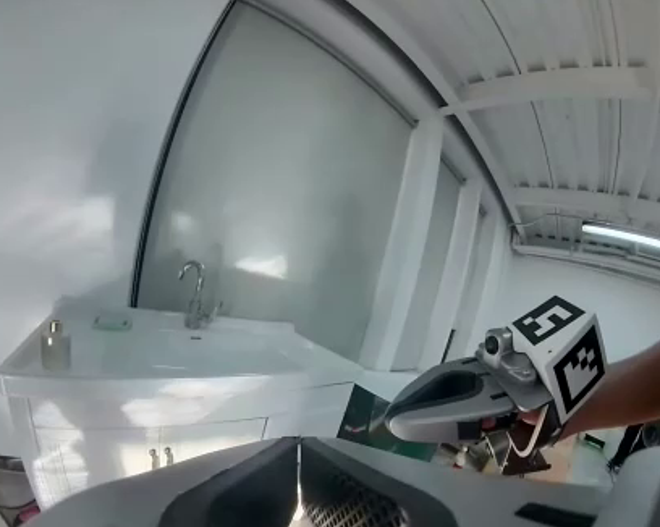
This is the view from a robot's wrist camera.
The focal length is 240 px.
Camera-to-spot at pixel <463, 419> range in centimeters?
16
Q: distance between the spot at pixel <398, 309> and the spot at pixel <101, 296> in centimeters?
183
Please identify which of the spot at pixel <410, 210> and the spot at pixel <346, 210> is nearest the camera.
spot at pixel <346, 210>
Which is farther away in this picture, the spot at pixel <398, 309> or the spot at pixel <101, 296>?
spot at pixel <398, 309>
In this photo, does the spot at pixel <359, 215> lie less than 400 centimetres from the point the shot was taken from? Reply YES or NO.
YES
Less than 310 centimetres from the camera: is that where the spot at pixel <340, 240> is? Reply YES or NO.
YES
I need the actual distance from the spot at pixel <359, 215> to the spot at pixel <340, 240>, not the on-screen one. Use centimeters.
25
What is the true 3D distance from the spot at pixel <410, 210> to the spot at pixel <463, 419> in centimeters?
194
